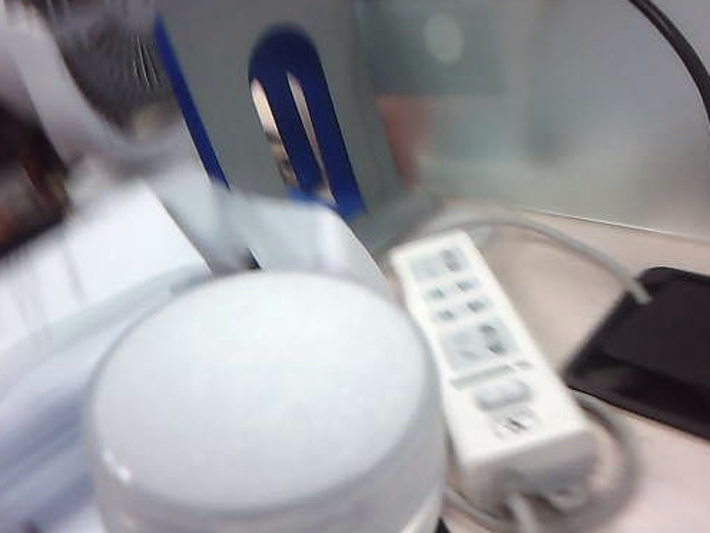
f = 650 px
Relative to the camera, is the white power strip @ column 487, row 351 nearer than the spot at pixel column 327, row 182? Yes.
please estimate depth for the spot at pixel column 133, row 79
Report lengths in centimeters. Approximately 60.2cm.
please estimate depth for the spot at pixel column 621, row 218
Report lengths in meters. Approximately 0.445m.
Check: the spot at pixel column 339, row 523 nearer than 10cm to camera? Yes.
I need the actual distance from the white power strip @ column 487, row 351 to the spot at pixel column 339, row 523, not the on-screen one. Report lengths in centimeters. Approximately 26.6cm.
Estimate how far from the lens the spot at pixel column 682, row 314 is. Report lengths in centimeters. Approximately 34.9cm.
